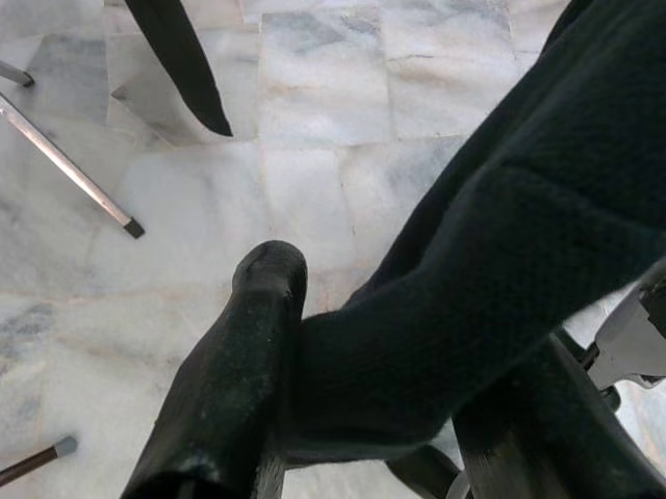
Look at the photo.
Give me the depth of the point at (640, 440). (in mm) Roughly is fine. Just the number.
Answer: 649
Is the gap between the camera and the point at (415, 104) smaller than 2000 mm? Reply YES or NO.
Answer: YES
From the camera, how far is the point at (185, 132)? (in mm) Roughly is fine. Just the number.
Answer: 880
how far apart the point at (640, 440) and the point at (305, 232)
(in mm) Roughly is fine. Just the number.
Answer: 650
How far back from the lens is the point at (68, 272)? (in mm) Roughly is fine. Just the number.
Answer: 772
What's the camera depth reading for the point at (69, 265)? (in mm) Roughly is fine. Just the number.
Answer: 777
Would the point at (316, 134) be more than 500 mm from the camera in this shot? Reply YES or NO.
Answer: YES
